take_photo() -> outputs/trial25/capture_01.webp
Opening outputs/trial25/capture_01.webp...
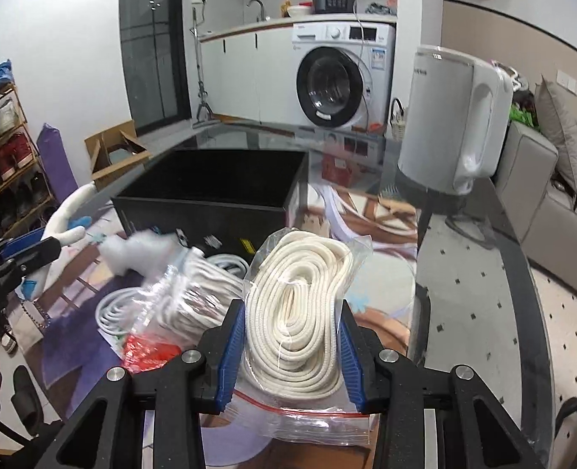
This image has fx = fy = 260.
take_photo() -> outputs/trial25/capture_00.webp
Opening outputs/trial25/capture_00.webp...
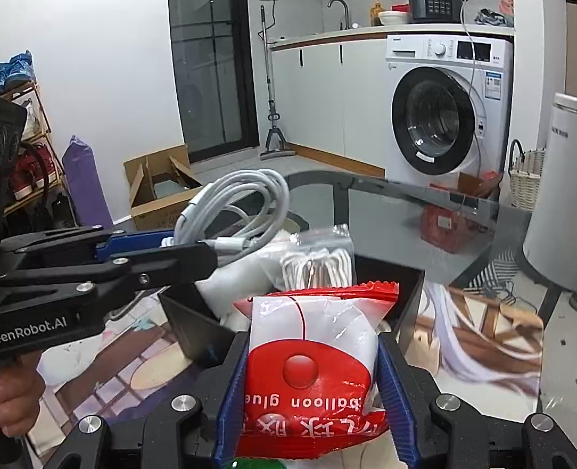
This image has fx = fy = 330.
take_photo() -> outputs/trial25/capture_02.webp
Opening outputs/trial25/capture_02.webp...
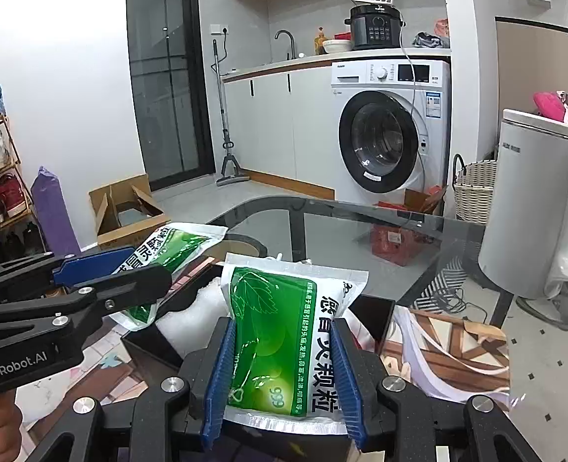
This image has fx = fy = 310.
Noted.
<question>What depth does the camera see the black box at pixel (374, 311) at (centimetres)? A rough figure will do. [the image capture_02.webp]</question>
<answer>approx. 22 cm</answer>
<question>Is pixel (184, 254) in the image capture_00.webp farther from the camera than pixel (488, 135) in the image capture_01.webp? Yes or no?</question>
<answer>no</answer>
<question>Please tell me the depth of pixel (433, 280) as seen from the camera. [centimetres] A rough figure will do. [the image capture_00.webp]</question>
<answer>approx. 36 cm</answer>
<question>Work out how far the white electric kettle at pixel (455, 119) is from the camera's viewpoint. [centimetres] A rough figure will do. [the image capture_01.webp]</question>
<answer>approx. 29 cm</answer>
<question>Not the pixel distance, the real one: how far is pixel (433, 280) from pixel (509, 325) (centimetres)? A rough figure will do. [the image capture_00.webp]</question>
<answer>approx. 11 cm</answer>
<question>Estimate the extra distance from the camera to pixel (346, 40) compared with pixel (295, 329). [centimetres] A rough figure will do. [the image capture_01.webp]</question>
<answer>approx. 94 cm</answer>
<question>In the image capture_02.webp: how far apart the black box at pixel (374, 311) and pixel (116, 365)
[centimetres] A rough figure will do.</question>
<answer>approx. 26 cm</answer>
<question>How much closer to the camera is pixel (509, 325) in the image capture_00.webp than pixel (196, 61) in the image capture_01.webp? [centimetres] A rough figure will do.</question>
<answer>167 cm</answer>
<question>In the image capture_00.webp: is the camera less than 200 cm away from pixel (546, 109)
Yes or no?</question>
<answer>yes</answer>
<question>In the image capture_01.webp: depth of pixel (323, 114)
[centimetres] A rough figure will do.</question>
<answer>approx. 134 cm</answer>
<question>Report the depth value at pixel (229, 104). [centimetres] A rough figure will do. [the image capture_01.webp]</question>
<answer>approx. 205 cm</answer>
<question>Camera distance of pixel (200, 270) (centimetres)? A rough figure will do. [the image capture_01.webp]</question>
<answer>approx. 15 cm</answer>
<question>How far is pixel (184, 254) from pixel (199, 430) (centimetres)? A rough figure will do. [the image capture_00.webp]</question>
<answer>approx. 10 cm</answer>
